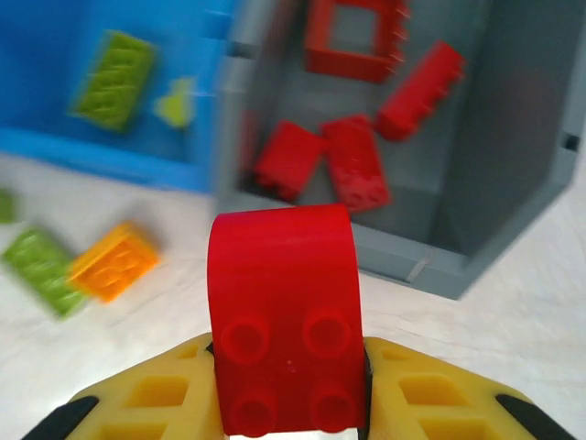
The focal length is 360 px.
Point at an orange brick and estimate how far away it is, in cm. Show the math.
Pixel: (123, 256)
Endpoints: (83, 289), (144, 237)
Size in the image = √((144 − 83)² + (289 − 237)²) = 80 px
Actual size ≈ 5.1 cm
Depth = focal length × actual size ÷ size in the image = 360 × 5.1 ÷ 80 = 22.9 cm
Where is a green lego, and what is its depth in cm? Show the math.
Pixel: (106, 104)
Endpoints: (97, 124), (136, 38)
Size in the image = √((136 − 97)² + (124 − 38)²) = 94 px
Actual size ≈ 6.4 cm
Depth = focal length × actual size ÷ size in the image = 360 × 6.4 ÷ 94 = 24.5 cm
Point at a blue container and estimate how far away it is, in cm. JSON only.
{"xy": [51, 38], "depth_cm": 24.0}
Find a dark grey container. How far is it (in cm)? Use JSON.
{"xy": [482, 167], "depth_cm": 20.6}
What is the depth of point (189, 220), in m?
0.26
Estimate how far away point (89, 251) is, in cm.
23.0
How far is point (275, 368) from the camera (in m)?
0.08
